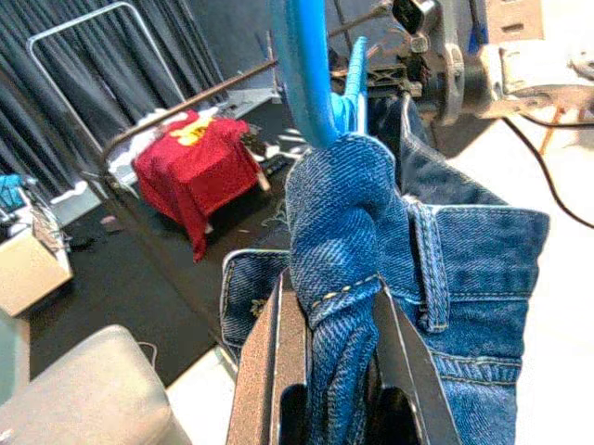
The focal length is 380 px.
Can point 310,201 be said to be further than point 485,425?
No

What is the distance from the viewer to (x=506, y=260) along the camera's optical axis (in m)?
0.130

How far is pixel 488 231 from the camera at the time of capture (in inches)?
5.06

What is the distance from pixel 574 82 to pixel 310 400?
35.7cm

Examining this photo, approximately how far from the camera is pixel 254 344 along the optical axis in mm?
74

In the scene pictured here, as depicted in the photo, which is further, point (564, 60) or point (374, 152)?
point (564, 60)

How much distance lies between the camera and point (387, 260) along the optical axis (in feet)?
0.357

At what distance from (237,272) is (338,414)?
64 mm

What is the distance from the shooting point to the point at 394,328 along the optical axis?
74mm

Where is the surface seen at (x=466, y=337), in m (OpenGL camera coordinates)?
(0.054, -0.038, -0.122)

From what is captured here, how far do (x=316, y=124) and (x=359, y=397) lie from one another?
0.052 m

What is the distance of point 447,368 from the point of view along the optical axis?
0.379ft

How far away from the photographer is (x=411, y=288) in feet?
0.380

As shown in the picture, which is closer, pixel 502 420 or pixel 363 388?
pixel 363 388

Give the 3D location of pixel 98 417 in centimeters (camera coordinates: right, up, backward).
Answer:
(-48.1, -47.3, -90.0)

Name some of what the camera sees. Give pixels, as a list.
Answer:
- red garment [195, 162]

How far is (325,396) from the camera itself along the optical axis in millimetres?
69

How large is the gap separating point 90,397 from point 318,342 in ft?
3.651
